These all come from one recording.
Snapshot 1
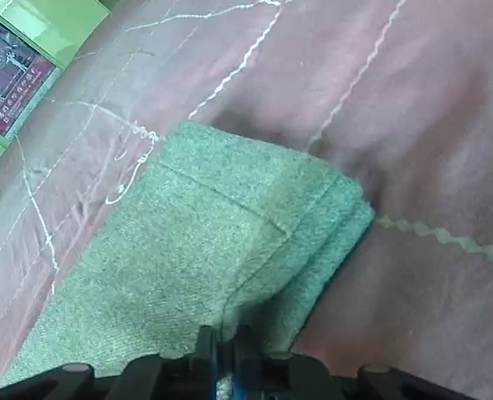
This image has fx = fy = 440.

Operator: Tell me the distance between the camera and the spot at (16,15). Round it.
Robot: 1.61 meters.
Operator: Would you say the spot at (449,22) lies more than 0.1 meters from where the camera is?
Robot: Yes.
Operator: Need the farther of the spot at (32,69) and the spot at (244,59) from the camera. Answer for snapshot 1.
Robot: The spot at (32,69).
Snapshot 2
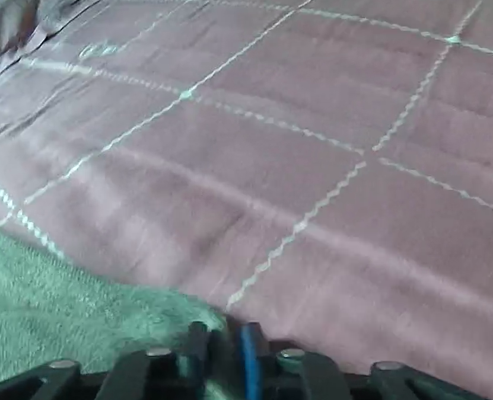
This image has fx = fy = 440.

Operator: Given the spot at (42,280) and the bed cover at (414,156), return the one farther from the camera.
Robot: The bed cover at (414,156).
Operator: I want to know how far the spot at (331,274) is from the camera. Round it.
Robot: 0.14 meters.
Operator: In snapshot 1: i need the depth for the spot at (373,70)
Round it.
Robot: 0.19 meters.
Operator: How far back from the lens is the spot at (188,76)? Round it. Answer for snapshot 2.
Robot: 0.29 meters.
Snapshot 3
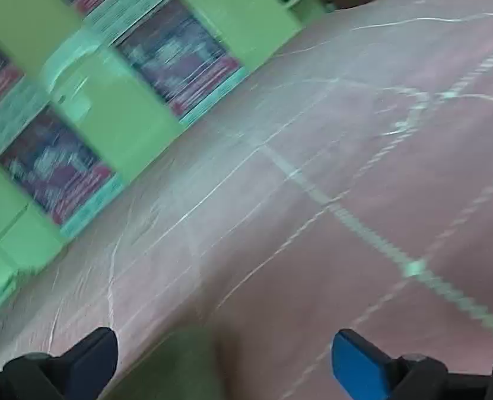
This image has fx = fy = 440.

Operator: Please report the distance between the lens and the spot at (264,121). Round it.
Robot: 0.82 meters.
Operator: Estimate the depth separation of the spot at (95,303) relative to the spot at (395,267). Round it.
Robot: 0.41 meters.
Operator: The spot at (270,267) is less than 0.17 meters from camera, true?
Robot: No.
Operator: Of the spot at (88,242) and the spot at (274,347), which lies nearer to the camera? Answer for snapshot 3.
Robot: The spot at (274,347).
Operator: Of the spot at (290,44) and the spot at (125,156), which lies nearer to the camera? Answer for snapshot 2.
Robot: The spot at (125,156).
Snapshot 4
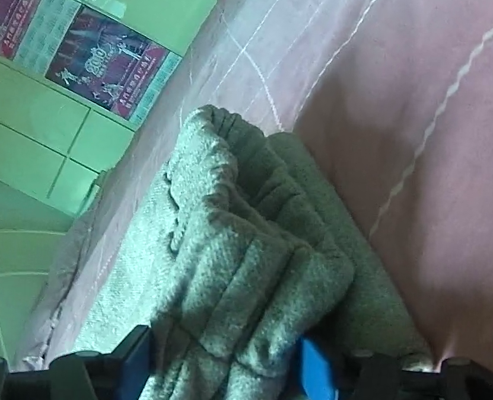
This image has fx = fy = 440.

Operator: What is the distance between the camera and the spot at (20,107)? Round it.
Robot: 1.90 meters.
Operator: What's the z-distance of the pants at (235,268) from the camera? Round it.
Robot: 0.13 meters.
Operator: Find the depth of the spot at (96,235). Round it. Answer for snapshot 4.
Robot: 1.06 meters.
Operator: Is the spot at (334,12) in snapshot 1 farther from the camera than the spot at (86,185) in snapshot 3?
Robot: No.
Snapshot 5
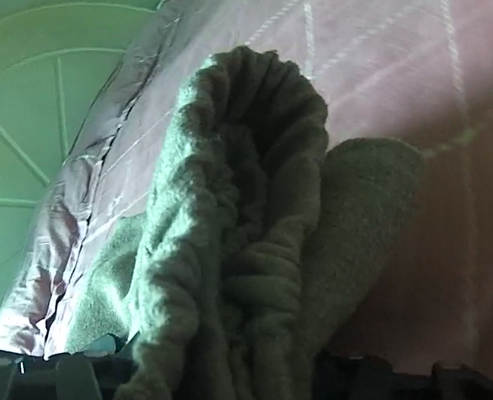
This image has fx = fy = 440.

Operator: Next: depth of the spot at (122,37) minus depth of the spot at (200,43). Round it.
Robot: 0.91 meters.
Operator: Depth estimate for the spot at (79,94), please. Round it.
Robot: 1.48 meters.
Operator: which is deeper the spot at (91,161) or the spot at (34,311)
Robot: The spot at (91,161).
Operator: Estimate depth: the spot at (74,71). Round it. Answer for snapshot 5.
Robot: 1.49 meters.
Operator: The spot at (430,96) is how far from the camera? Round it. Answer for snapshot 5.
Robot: 0.24 meters.
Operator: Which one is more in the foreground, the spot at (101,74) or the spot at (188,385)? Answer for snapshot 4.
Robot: The spot at (188,385).
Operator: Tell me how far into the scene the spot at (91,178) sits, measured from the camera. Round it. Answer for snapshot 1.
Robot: 0.36 meters.
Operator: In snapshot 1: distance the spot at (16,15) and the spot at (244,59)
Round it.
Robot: 1.79 meters.
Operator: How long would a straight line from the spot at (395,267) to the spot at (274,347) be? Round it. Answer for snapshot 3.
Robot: 0.10 meters.
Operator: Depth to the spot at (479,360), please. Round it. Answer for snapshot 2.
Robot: 0.12 meters.
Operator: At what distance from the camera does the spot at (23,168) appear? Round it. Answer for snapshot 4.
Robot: 2.04 meters.
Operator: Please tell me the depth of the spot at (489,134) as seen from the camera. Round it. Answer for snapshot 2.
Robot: 0.20 meters.
